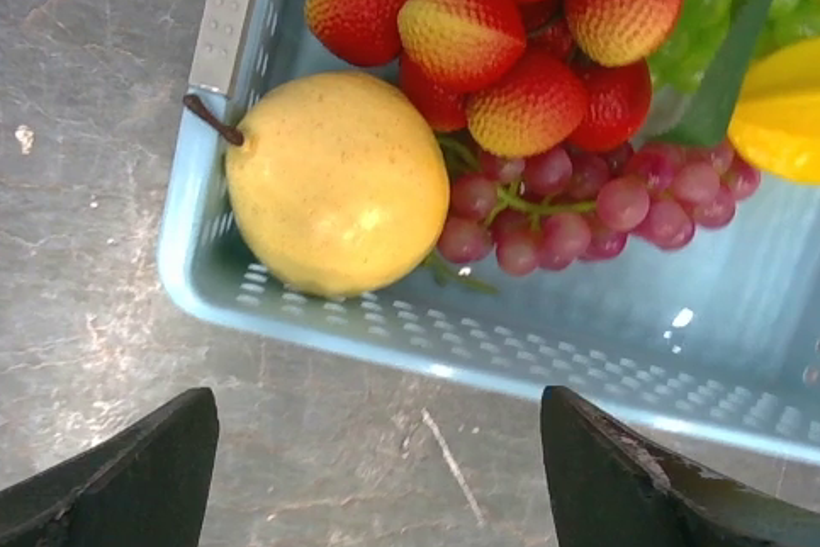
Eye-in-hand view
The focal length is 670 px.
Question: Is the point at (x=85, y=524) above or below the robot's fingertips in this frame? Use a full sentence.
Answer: In the frame, the point at (x=85, y=524) is below the robot's fingertips.

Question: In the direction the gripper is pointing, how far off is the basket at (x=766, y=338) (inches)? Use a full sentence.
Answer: Projected onto the approach axis, the distance from the fingertips to the basket at (x=766, y=338) comes to 4.4 in.

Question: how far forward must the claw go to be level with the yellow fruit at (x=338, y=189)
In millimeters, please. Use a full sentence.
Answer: Projected onto the approach axis, the distance from the fingertips to the yellow fruit at (x=338, y=189) comes to 79 mm.

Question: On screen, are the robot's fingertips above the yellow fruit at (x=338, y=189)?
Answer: No.

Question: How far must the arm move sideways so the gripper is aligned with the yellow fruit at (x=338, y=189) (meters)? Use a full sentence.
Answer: To be in line with the yellow fruit at (x=338, y=189), the fingertips should slide 0.011 m left.

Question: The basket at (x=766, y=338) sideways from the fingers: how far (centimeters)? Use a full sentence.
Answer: Measured left/right from the fingertips, the basket at (x=766, y=338) sits 18.7 cm right.

